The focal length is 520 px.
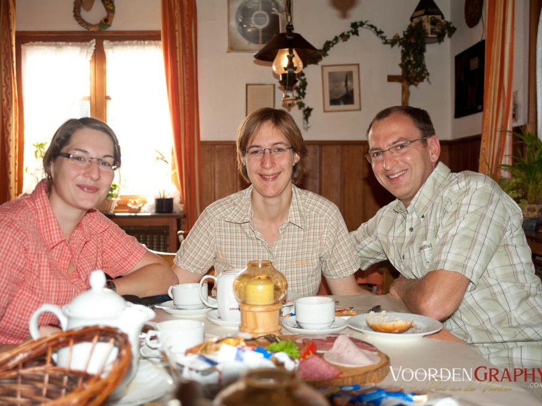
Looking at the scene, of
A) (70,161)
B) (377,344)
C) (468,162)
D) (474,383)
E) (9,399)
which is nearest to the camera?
(9,399)

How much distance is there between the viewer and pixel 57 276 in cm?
154

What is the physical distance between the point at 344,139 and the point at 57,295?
4.59 meters

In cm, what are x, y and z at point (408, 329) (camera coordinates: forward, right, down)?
(142, 38, 35)

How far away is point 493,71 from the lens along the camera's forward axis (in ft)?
13.5

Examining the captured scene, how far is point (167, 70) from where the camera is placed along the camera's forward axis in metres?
5.58

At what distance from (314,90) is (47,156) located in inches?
171

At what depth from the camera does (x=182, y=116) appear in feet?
18.4

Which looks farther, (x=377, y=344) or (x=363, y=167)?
(x=363, y=167)

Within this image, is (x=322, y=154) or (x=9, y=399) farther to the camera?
(x=322, y=154)

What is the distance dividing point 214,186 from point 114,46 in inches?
74.9

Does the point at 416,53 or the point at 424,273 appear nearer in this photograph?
the point at 424,273

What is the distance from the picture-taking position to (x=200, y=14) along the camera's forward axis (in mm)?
5693

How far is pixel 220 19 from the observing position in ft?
18.7

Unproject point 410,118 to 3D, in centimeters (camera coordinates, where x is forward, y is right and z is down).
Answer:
(220, 59, -36)

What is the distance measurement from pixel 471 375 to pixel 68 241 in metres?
1.32

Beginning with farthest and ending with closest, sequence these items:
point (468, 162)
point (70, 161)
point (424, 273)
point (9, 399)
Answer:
point (468, 162), point (424, 273), point (70, 161), point (9, 399)

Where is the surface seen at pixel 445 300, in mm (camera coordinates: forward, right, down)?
(1705, 572, 321)

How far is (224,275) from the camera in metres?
1.50

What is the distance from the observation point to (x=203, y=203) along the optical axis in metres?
5.82

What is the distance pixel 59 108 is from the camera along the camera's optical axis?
5.78 meters

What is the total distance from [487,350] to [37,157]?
5.17m

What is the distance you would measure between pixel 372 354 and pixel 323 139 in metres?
4.80
